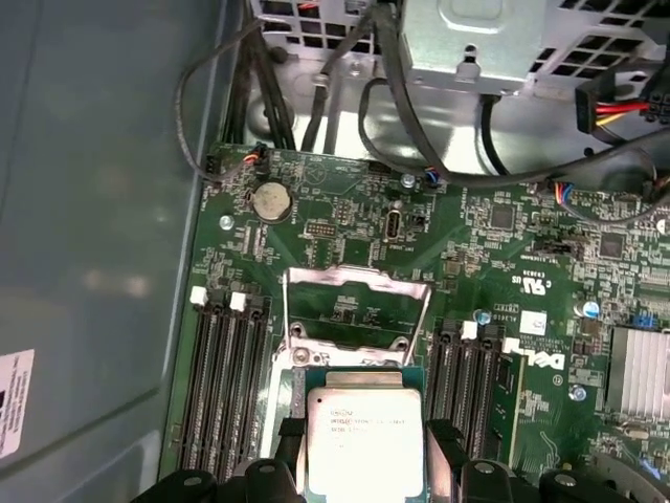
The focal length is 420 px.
[request] How far is it from the finned heat sink located at (639, 367) over to the point at (574, 192)? Reply in plain English.
[reply] Close to 9.3 cm.
[request] Depth reading at the finned heat sink located at (639, 367)? Reply in plain English.
[reply] Close to 20.3 cm.
[request] The point at (154, 93) and the point at (632, 107): distance? Reply in plain English.
[reply] 20.0 cm
[request] What's the distance to the point at (632, 107) from the camera position? Reply in plain English.
[reply] Roughly 17.3 cm from the viewpoint.
[request] checking depth order, the point at (251, 16) or the point at (472, 474) nearer the camera? Reply in plain English.
[reply] I'd say the point at (472, 474).
